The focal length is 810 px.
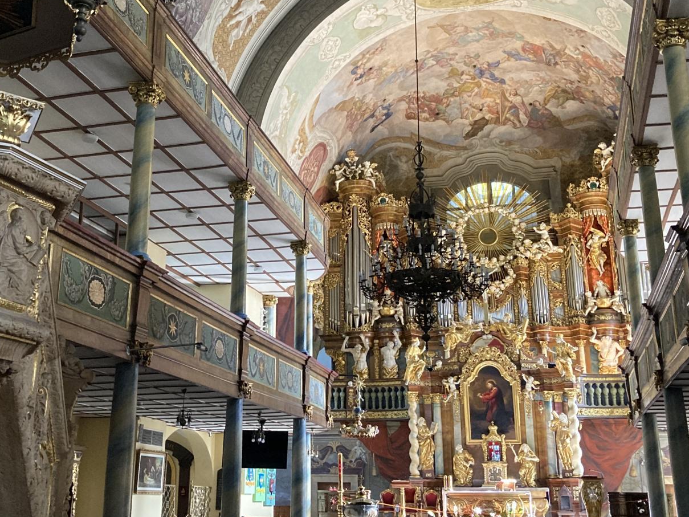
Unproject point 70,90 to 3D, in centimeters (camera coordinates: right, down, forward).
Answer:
(-378, -232, 1090)

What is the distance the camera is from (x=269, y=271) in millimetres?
20702

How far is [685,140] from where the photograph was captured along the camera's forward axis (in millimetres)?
8526

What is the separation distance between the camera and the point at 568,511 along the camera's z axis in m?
20.4

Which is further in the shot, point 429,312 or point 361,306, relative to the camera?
point 361,306

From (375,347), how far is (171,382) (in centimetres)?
1153

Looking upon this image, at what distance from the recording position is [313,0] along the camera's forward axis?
1702 centimetres

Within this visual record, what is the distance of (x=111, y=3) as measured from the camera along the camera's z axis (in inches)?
375

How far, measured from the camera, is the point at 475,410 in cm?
2216

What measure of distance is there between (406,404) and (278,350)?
7932mm

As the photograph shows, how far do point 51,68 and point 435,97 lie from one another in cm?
1528

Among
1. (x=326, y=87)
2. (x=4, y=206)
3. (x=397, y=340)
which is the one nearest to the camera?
(x=4, y=206)

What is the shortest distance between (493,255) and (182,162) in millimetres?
12777

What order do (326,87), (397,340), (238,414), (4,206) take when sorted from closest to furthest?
(4,206)
(238,414)
(326,87)
(397,340)

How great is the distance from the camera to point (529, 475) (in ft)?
69.2

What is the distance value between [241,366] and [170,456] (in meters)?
11.2

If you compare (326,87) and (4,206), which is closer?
(4,206)

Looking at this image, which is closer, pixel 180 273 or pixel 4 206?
pixel 4 206

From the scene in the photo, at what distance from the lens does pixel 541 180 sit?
81.5 feet

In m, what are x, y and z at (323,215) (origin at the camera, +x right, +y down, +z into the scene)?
(-0.53, -1.06, 19.86)

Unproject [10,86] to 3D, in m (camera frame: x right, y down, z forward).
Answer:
(-4.55, -2.34, 10.71)

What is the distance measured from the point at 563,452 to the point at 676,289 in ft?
43.3

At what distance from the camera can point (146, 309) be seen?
9900mm
